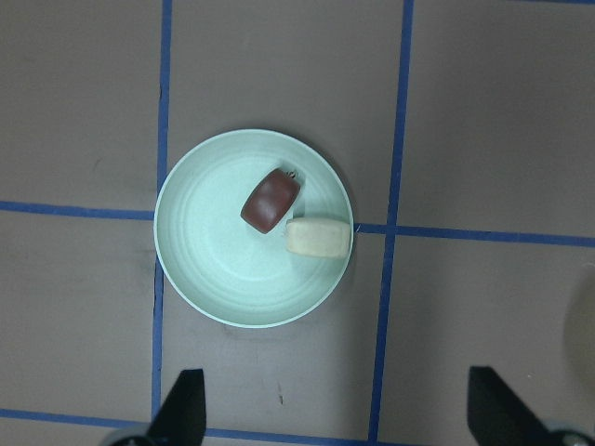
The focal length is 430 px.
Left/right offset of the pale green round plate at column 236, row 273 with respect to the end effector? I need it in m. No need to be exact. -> 0.08 metres left.
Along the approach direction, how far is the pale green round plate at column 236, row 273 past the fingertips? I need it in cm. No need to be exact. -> 29 centimetres.
